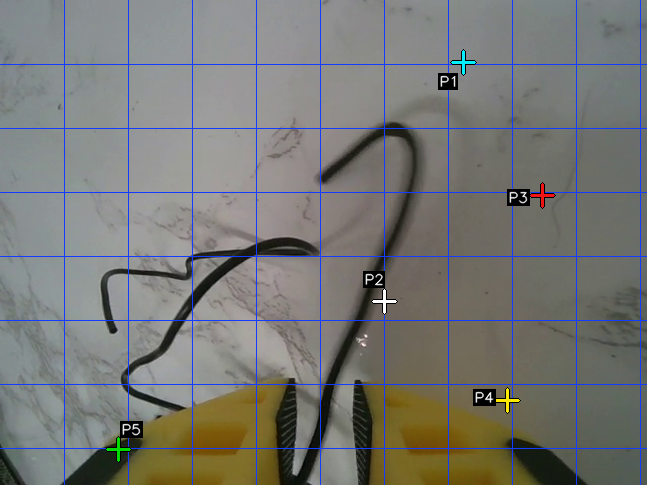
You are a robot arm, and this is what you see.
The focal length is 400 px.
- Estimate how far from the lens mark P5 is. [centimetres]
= 6.2
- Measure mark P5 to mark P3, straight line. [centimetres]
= 8.5
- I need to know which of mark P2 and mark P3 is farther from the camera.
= mark P2
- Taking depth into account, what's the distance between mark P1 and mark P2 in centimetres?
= 5.5
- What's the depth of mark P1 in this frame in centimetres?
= 7.9
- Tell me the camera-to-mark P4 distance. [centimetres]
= 8.2
